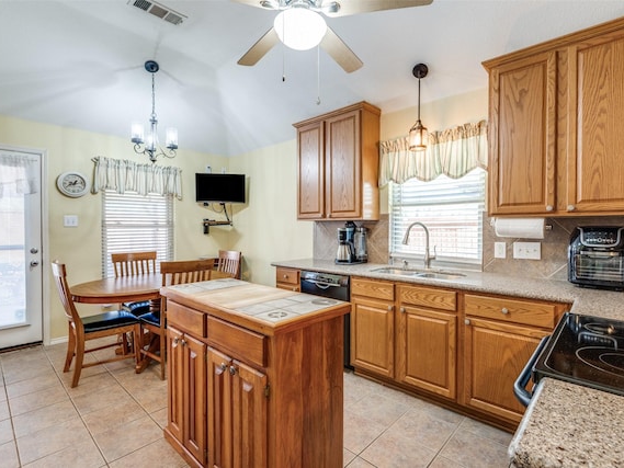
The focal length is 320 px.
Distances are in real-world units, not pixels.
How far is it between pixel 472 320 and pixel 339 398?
1113 mm

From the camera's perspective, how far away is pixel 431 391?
2.26m

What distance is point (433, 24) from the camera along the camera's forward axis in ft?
7.38

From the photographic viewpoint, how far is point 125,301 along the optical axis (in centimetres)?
261

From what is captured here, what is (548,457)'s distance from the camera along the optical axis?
1.52ft

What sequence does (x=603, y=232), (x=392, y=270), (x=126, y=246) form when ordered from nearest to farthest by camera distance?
(x=603, y=232)
(x=392, y=270)
(x=126, y=246)

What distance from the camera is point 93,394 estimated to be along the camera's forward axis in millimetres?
2514

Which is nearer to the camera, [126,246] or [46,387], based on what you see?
[46,387]

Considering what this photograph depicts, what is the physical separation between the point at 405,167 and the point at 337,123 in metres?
0.82

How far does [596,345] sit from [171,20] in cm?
335

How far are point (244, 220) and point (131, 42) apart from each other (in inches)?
102

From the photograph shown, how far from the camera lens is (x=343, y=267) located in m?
2.94

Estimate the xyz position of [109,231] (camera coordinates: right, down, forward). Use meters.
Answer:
(-2.49, -0.03, 3.97)

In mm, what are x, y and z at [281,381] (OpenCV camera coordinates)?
(-116, 564, 1213)

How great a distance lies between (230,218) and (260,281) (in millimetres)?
1155

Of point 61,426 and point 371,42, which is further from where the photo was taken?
point 371,42

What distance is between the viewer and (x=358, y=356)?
2.70m

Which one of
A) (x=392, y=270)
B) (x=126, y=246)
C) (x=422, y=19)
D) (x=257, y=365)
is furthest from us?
(x=126, y=246)

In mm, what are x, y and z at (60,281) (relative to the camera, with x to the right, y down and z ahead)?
(-2042, 385, 2633)

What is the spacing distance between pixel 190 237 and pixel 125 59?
92.5 inches

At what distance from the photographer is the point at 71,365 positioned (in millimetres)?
3041

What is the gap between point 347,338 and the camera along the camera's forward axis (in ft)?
9.14

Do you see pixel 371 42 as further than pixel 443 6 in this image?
Yes
